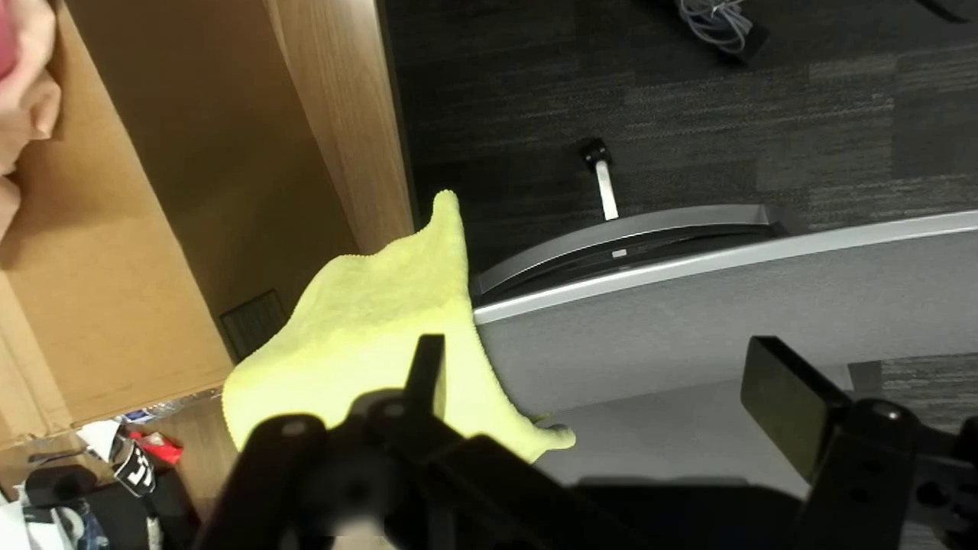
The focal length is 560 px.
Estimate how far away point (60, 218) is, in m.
0.395
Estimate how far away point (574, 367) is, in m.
0.273
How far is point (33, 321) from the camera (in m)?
0.422
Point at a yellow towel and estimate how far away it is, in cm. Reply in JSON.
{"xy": [388, 296], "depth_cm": 31.4}
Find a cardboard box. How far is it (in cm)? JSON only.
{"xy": [178, 230], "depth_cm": 38.7}
